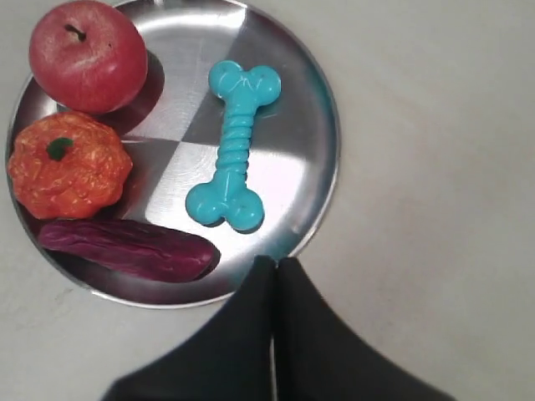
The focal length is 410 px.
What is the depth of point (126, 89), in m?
0.308
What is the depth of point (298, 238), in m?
0.314
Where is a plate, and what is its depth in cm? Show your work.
Location: (170, 127)
Opposite edges: (113, 300), (272, 18)
Apparent span = √((272 - 113)² + (300 - 18)²) = 324 px
Actual span ≈ 25.6 cm
Depth = focal length · actual span / apparent span = 410 · 25.6 / 324 = 32.4 cm
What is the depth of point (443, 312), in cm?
31.7
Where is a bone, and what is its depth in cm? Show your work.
Location: (226, 198)
Opposite edges: (223, 218), (246, 71)
Apparent span = √((246 - 223)² + (218 - 71)²) = 149 px
Actual span ≈ 11.8 cm
Depth = focal length · actual span / apparent span = 410 · 11.8 / 149 = 32.5 cm
